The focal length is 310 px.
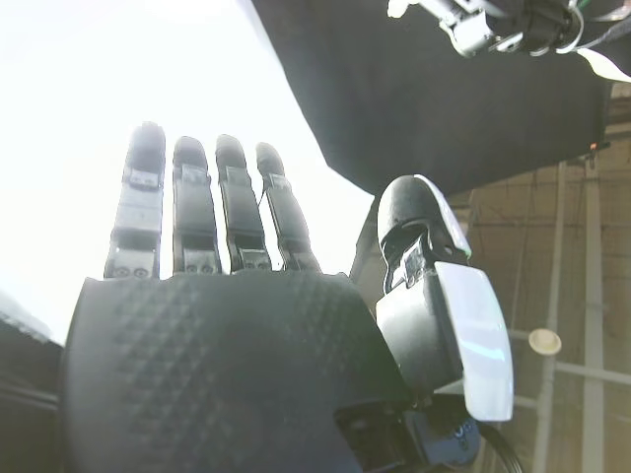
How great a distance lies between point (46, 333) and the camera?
14.19 inches

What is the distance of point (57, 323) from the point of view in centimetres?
36.8
